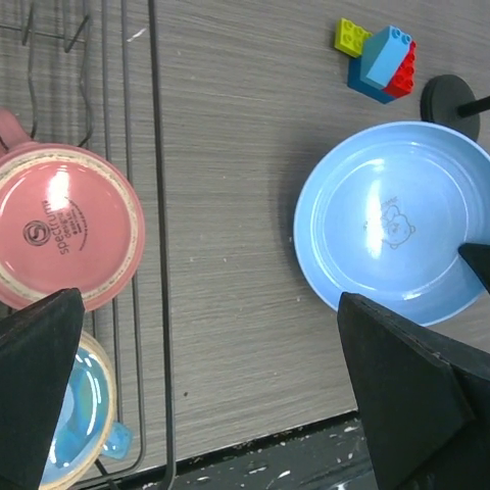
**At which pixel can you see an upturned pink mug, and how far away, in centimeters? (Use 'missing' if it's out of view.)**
x=53, y=227, 21.2 cm

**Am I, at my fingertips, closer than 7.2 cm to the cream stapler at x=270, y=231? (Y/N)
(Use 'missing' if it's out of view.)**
missing

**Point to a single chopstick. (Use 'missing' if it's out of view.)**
missing

